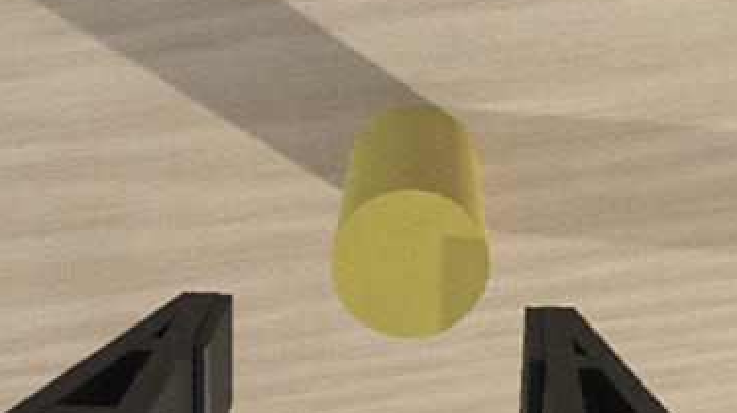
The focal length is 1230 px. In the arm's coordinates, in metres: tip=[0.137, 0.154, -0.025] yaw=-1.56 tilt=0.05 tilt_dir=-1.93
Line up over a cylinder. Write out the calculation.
Cylinder: pixel (412, 224)
Going straight down, the gripper lands at: (385, 271)
Offset right in the picture ≈ 0.003 m
Offset up in the picture ≈ 0.007 m
Picture right, in the arm's axes = (cos(yaw), sin(yaw)) = (cos(-1.56), sin(-1.56)) = (0.011, -1.000)
Picture up, in the arm's axes = (-sin(yaw), cos(yaw)) = (1.000, 0.011)
Move = offset right × picture right + offset up × picture up = 0.003 × (0.011, -1.000) + 0.007 × (1.000, 0.011) = (0.007, -0.003) m
New position = tip + move = (0.137, 0.154) + (0.007, -0.003) = (0.144, 0.151) m
Distance to move = √(0.007² + (-0.003)²) = 0.008 m
Lined up already (within 0.02 m)? 0.008 < 0.02, so yes
